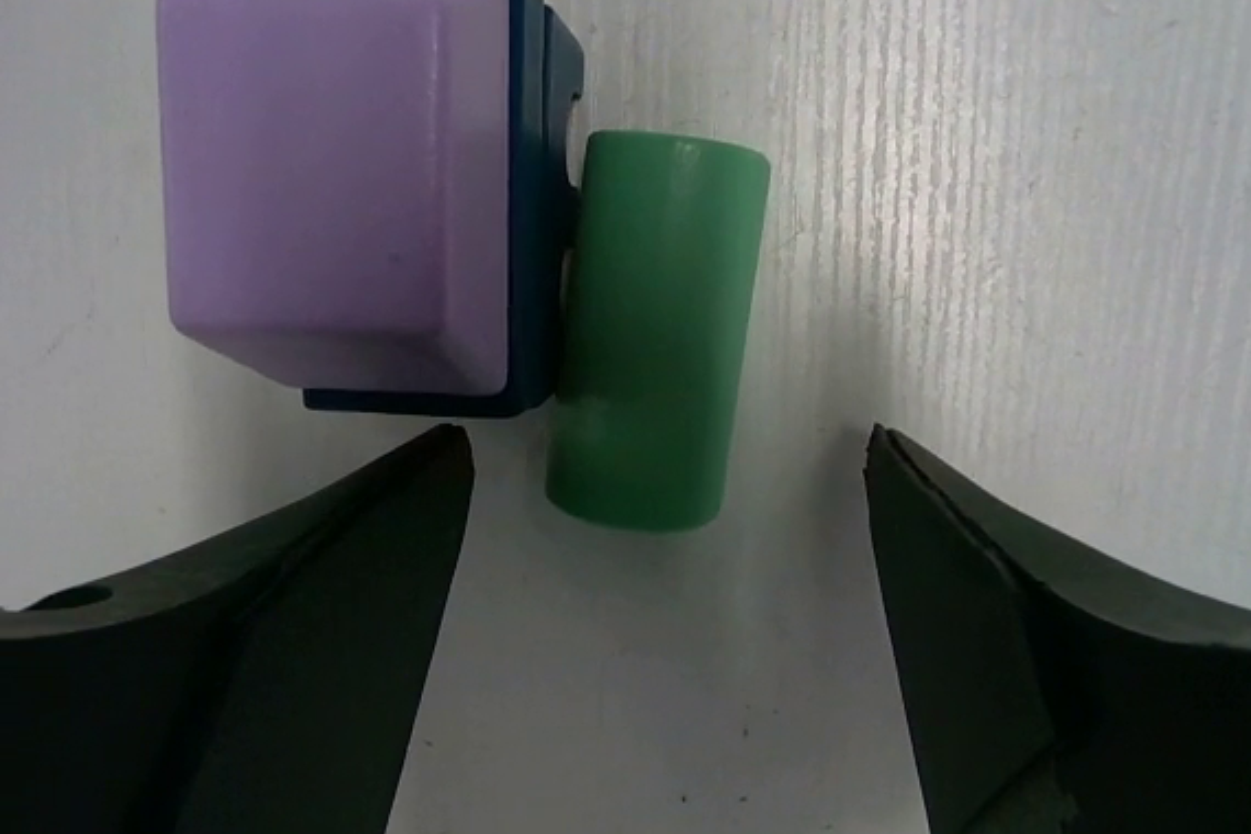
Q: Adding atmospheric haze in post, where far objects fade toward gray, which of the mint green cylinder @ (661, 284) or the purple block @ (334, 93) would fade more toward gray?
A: The mint green cylinder.
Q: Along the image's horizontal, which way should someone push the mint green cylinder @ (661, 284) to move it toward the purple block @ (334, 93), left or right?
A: Left.
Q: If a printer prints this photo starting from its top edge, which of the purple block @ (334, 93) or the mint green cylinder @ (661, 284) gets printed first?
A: The purple block.
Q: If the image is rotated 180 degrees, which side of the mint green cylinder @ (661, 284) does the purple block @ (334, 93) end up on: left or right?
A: Right.
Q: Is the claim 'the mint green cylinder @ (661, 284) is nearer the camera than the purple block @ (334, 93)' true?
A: No.
